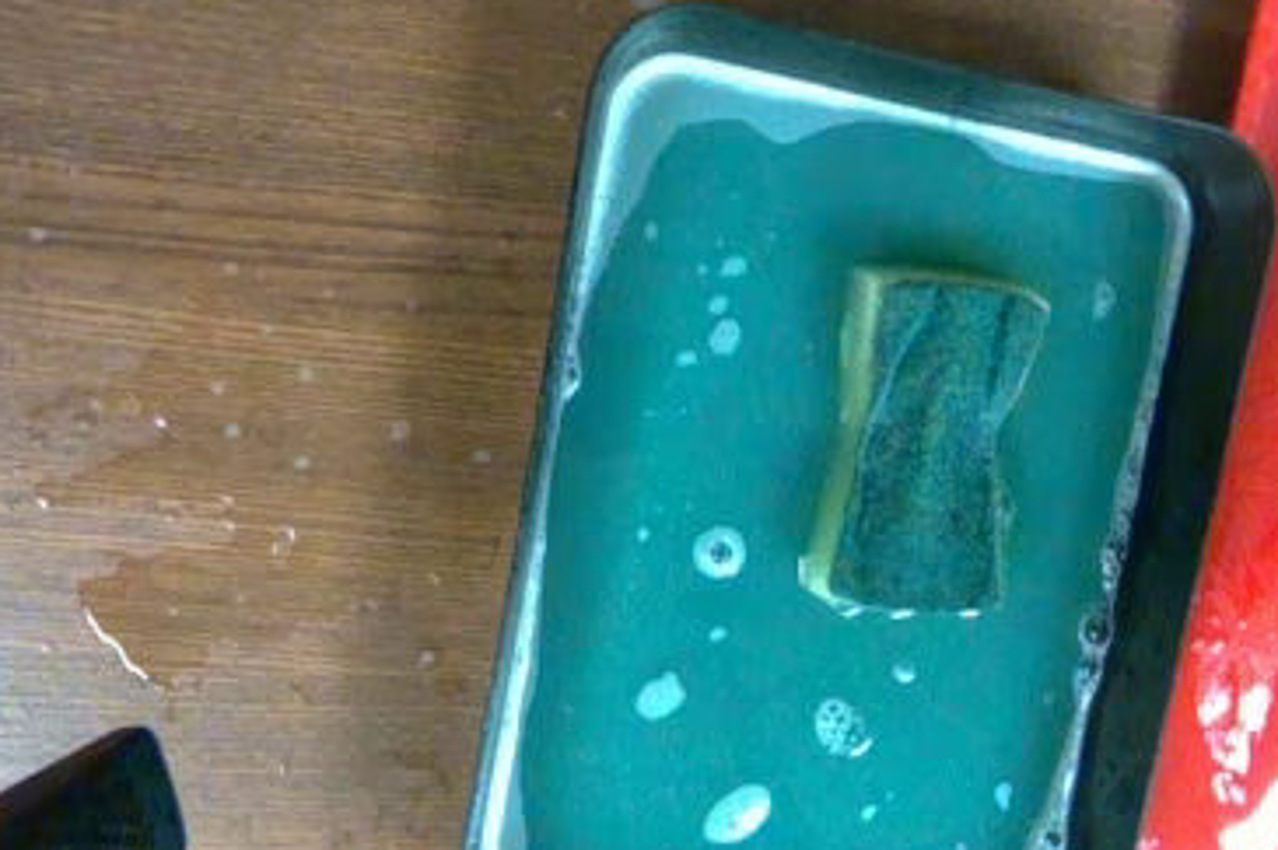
Between the dark teal basin seen at (1202, 445) and the image centre, which has the smaller pixel x-coordinate, the object or the centre? Format: JSON
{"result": "the centre"}

Would turning the camera right swing it toward or away from the dark teal basin seen at (1202, 445)? Format: JSON
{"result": "toward"}

